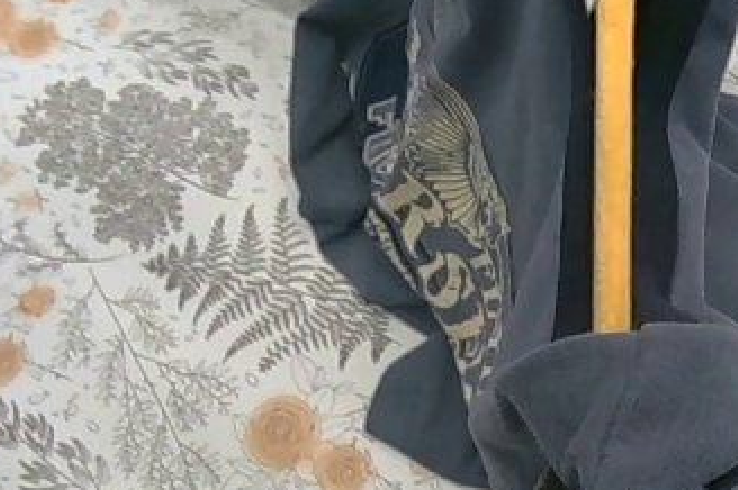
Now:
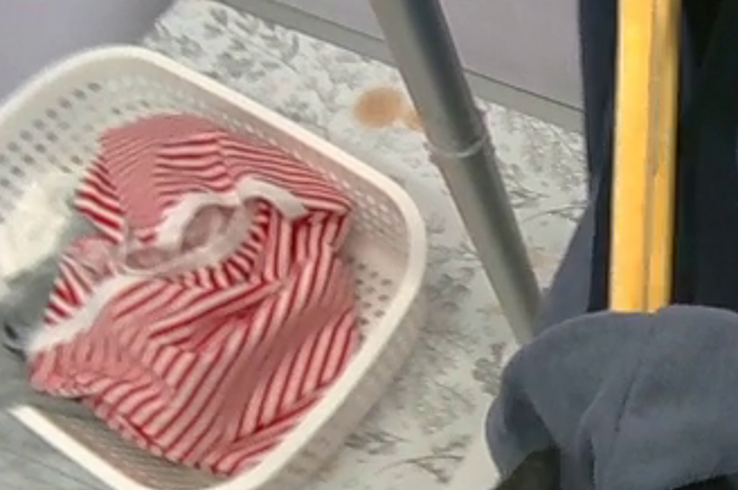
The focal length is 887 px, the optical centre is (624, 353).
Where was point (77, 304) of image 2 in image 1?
out of view
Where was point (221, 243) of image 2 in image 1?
out of view
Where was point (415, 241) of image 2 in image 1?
out of view
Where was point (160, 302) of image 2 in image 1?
out of view
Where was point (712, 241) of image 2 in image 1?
moved
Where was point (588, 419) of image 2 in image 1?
moved
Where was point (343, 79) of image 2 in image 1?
out of view
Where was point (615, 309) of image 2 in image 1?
moved
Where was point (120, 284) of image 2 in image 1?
out of view
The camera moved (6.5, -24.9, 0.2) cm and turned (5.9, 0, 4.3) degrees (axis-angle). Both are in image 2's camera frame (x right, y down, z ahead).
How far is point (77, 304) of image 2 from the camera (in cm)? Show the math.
Match in image 1: out of view, so can't triangulate
Estimated depth ≈ 54.1 cm
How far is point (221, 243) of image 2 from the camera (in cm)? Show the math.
Match in image 1: out of view, so can't triangulate
Estimated depth ≈ 53.2 cm
